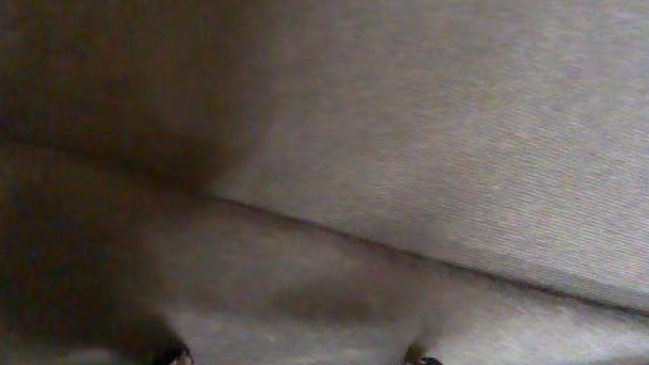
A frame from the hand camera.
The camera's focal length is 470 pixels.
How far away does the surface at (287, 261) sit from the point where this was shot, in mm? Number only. 88
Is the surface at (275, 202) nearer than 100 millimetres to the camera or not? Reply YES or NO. YES
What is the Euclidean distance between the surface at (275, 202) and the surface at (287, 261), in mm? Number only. 12
